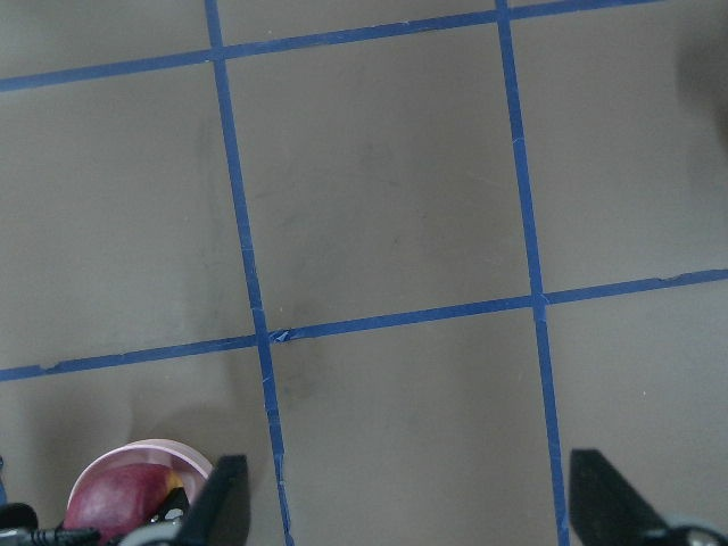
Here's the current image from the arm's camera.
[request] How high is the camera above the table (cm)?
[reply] 44.3cm.
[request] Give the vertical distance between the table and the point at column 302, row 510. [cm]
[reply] 0.0cm.
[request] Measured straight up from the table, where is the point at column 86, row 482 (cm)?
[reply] 5.3cm.
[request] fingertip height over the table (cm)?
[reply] 28.7cm.
